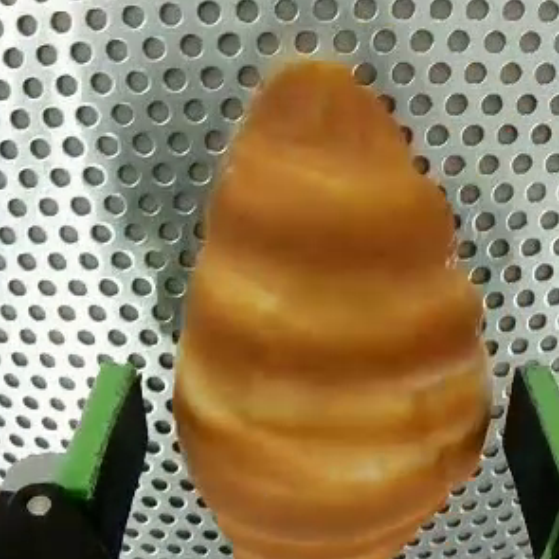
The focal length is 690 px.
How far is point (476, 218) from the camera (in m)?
0.16
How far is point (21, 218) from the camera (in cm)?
15.1
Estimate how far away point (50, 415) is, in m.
0.17
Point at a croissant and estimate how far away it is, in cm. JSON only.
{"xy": [330, 396], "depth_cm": 11.8}
